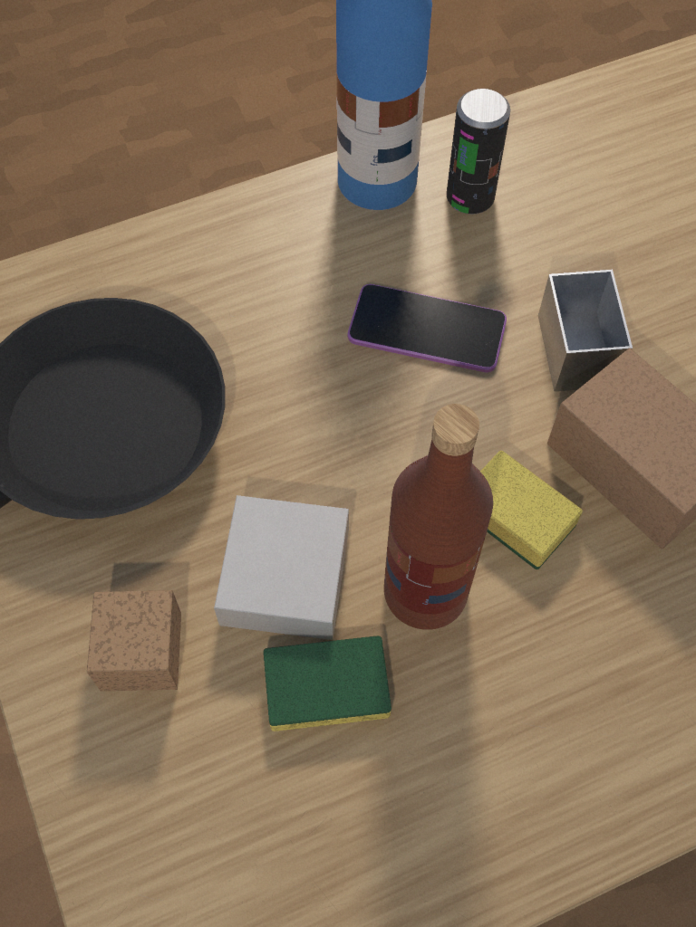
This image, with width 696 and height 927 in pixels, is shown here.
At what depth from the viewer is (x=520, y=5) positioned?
263.3 centimetres

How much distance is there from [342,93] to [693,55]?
489 mm

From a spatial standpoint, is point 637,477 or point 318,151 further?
point 318,151

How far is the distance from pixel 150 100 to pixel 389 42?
64.61 inches

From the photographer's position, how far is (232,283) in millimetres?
1136

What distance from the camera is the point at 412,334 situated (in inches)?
43.19

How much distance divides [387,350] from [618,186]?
0.34m

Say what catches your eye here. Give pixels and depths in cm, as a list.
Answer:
- box (134, 641): 89.6 cm

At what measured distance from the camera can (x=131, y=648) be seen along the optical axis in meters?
0.89

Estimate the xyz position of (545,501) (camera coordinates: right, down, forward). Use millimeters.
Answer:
(178, 35, 983)

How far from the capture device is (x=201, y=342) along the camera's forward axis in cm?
105.0

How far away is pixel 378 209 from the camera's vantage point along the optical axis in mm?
1182

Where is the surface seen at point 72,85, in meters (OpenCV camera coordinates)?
(-0.634, -0.870, 2.506)

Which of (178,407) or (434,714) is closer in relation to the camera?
(434,714)

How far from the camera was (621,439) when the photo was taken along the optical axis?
0.96 meters

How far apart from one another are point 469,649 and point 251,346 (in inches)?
14.85

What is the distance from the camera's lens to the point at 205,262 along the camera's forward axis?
1148 millimetres

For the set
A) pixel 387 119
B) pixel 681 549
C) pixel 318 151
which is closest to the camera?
pixel 681 549
